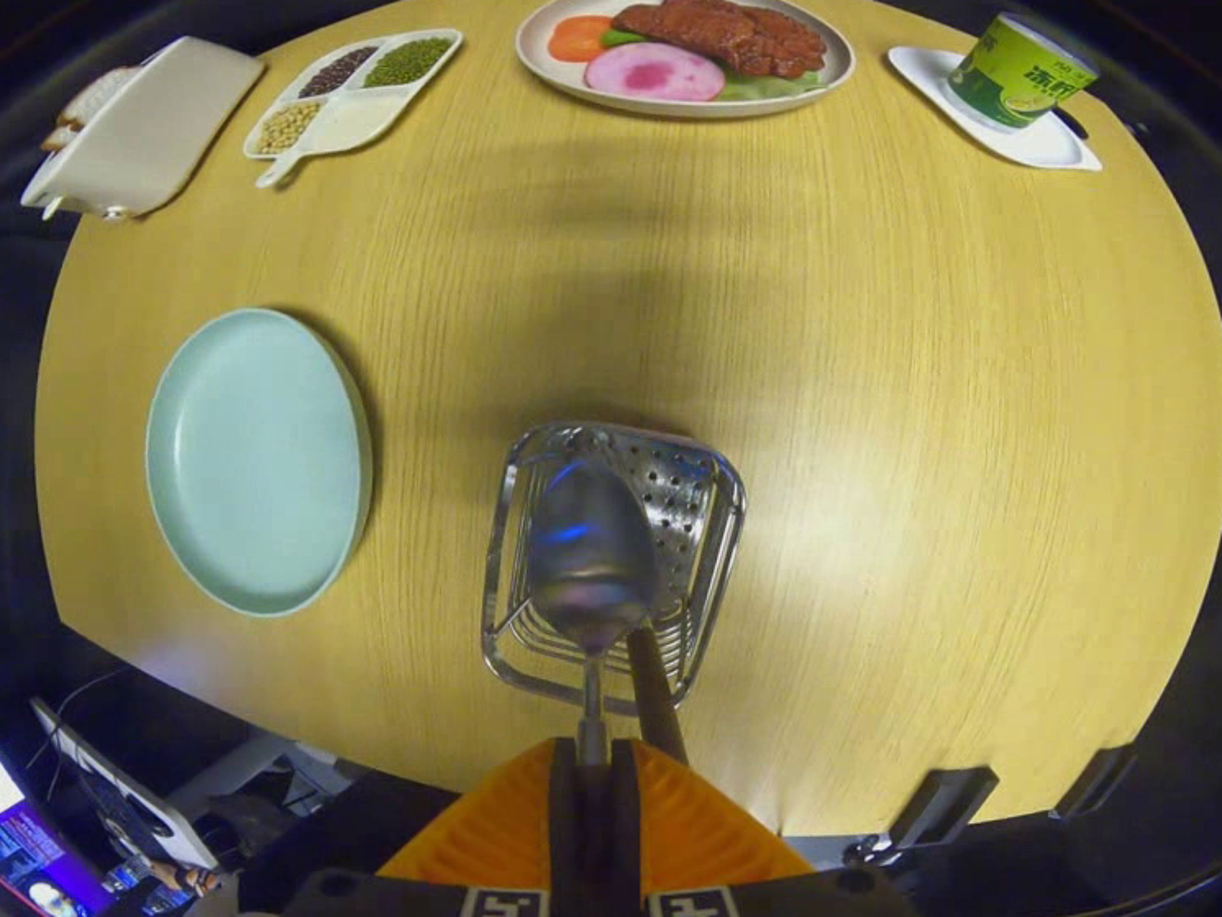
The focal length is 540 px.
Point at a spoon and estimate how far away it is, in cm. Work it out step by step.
Pixel: (591, 535)
Edge pixels: (543, 617), (649, 605)
Size in pixels = √((649 − 543)² + (617 − 605)²) = 107 px
Real size ≈ 3.0 cm
Distance from the camera = focal length × real size / size in pixels = 540 × 3.0 / 107 = 15.1 cm
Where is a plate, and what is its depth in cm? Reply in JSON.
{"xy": [255, 456], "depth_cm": 28.5}
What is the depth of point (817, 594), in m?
0.248
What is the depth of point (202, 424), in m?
0.283
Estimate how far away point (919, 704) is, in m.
0.254
